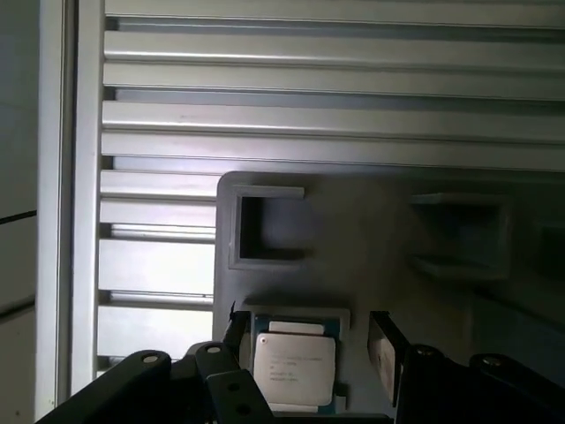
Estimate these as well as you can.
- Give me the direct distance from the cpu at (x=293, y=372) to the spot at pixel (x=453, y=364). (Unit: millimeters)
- It's about 94 mm.
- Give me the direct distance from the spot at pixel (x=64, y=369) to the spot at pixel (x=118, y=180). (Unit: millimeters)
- It's about 118 mm.
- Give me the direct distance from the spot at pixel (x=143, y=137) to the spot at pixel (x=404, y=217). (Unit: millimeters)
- It's about 155 mm.
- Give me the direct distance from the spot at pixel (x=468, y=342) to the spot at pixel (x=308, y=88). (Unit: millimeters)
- It's about 168 mm.
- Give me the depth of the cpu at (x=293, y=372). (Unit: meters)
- I'd say 0.181 m.
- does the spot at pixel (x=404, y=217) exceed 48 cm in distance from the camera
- No.
